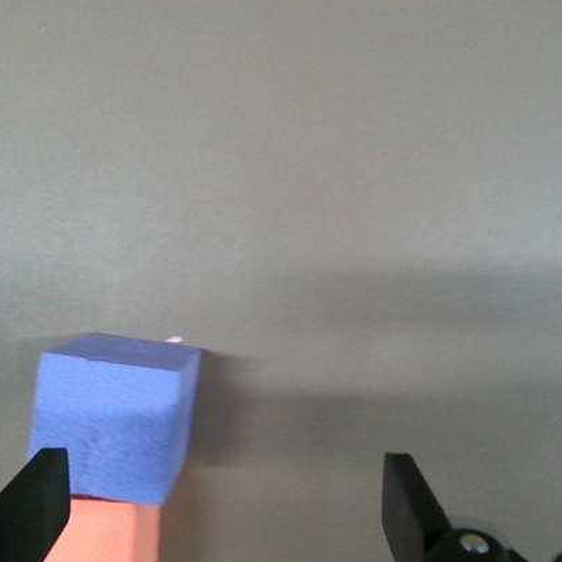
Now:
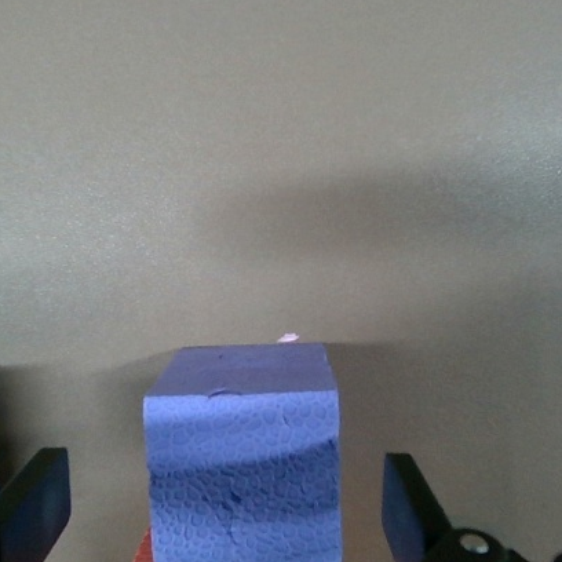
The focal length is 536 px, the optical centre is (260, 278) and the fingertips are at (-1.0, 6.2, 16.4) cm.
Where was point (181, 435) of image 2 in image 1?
[62, 385]
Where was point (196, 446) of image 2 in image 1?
[71, 395]
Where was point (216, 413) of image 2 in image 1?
[91, 373]
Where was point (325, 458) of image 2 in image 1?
[162, 419]
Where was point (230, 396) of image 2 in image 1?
[104, 362]
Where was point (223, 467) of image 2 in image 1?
[88, 414]
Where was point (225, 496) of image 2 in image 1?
[86, 436]
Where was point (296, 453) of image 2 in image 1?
[142, 412]
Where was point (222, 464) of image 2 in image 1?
[88, 411]
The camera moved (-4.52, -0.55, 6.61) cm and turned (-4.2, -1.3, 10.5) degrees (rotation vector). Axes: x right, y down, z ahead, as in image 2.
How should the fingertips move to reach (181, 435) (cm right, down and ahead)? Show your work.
In image 1: (62, 385)
Lens distortion: small
Corrected for the turn = (62, 385) rotated by (4.2, 1.3, -10.5) degrees = (97, 376)
Disparity in x = 97 − 181 = -84 px
Pixels from centre = 97 − 260 = -163 px
Depth = (focal length × move right − pixels from centre × move ahead) ÷ disparity = (536 × (-4.52) − (-163) × 6.61) ÷ (-84) = (-2422.72 − (-1077.43)) ÷ (-84) = -1345.29 ÷ (-84) = 16.0 cm
Right of the camera = (x − centre x) × depth ÷ focal length = (181 − 260) × 16.0 ÷ 536 = -2.4 cm
Down from the camera = (y − centre y) × depth ÷ focal length = (435 − 278) × 16.0 ÷ 536 = 4.7 cm
From the fingertips = (right, down, depth) − fingertips = (-2.4, 4.7, 16.0) − (-1.0, 6.2, 16.4) = (-1.4, -1.5, -0.4) cm
Between the fingers? maybe
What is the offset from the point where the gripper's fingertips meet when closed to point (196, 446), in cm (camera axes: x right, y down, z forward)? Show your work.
In image 1: (71, 395)
Lens distortion: small
Corrected for the turn = (71, 395) rotated by (4.2, 1.3, -10.5) degrees = (108, 384)
Disparity in x = 108 − 196 = -88 px
Pixels from centre = 108 − 260 = -152 px
Depth = (focal length × move right − pixels from centre × move ahead) ÷ disparity = (536 × (-4.52) − (-152) × 6.61) ÷ (-88) = (-2422.72 − (-1004.72)) ÷ (-88) = -1418 ÷ (-88) = 16.1 cm
Right of the camera = (x − centre x) × depth ÷ focal length = (196 − 260) × 16.1 ÷ 536 = -1.9 cm
Down from the camera = (y − centre y) × depth ÷ focal length = (446 − 278) × 16.1 ÷ 536 = 5.0 cm
From the fingertips = (right, down, depth) − fingertips = (-1.9, 5.0, 16.1) − (-1.0, 6.2, 16.4) = (-0.9, -1.2, -0.3) cm
Between the fingers? maybe
